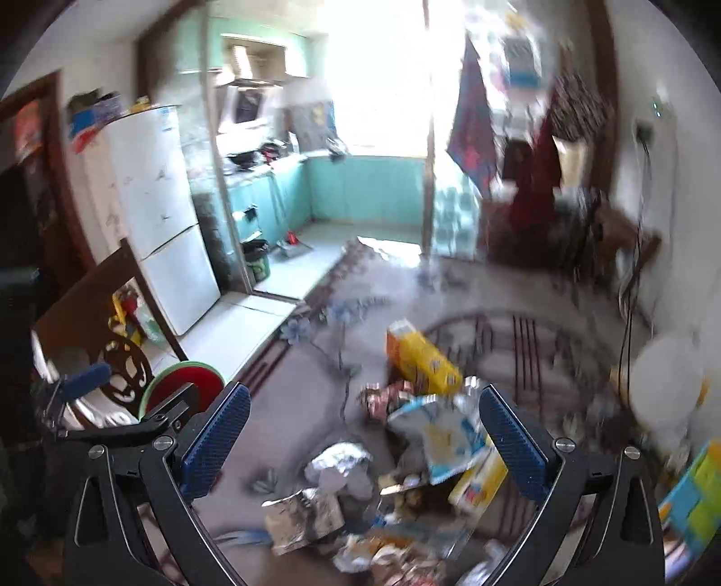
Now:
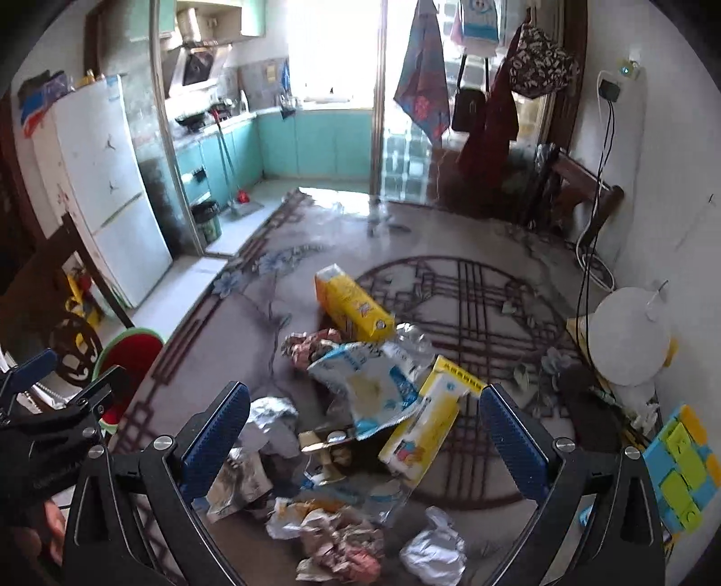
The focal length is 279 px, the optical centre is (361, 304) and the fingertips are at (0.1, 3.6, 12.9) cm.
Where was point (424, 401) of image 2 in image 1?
[489, 449]
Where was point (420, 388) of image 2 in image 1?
[485, 437]
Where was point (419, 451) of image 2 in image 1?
[483, 493]
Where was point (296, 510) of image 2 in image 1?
[367, 546]
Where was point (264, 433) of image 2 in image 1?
[343, 477]
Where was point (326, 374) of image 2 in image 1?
[404, 425]
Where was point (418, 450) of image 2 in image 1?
[483, 492]
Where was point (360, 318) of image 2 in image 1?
[432, 373]
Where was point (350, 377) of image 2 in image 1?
[426, 428]
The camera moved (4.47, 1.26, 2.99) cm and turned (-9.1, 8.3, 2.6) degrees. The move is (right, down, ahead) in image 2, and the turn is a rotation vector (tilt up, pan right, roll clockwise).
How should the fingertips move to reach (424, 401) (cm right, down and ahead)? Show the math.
Match in image 1: (489, 449)
Lens distortion: too large to triangulate
Depth by eye ~ 26.6 cm
Right of the camera ~ 6.4 cm
Down from the camera ~ 9.8 cm
From the fingertips = (right, down, depth) - fingertips = (6.4, 9.8, 26.6) - (0.1, 3.6, 12.9) = (6.3, 6.2, 13.7) cm
Between the fingers? no
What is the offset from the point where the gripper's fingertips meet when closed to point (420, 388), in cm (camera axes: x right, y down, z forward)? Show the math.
Match in image 1: (485, 437)
Lens distortion: too large to triangulate
Depth by eye ~ 28.8 cm
Right of the camera ~ 6.4 cm
Down from the camera ~ 9.1 cm
From the fingertips = (right, down, depth) - fingertips = (6.4, 9.1, 28.8) - (0.1, 3.6, 12.9) = (6.3, 5.5, 15.9) cm
Between the fingers? no
